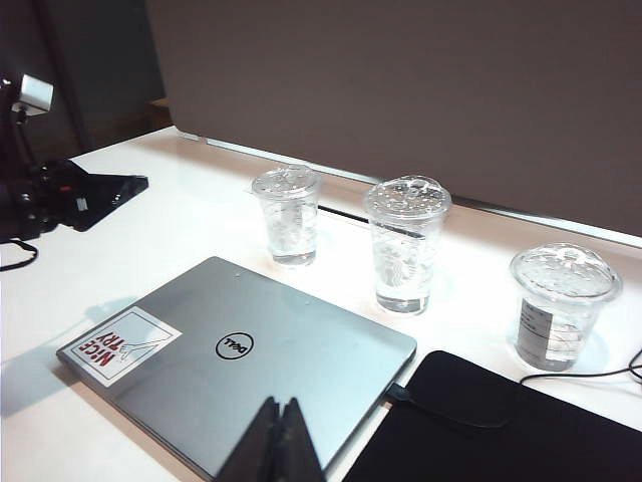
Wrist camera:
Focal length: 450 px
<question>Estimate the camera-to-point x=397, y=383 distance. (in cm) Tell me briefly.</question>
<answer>46.0 centimeters, roughly.</answer>
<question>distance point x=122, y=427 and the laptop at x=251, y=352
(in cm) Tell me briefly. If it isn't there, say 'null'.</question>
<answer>13.5 centimeters or so.</answer>
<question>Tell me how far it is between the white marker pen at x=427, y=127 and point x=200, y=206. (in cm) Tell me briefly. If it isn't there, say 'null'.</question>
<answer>null</answer>
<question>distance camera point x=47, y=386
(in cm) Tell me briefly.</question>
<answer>That's 47.7 centimeters.</answer>
